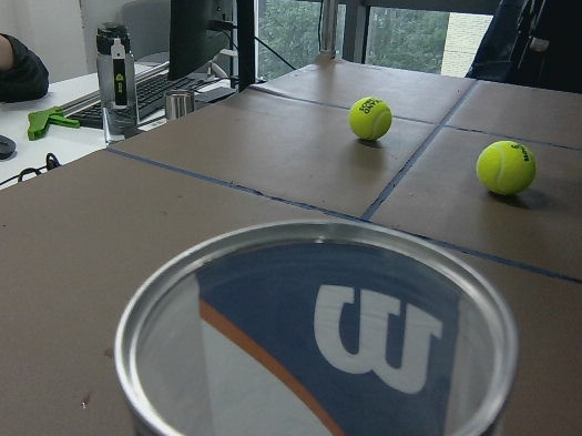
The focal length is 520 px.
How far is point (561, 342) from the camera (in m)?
0.407
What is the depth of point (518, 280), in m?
0.483
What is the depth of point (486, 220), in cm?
58.9
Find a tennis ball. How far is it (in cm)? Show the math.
Pixel: (504, 163)
Edges: (505, 141), (505, 194)
Apparent span = 194 - 141 = 53 px
Real span ~ 6.5 cm
Depth = focal length * real span / apparent span = 520 * 6.5 / 53 = 63.8 cm
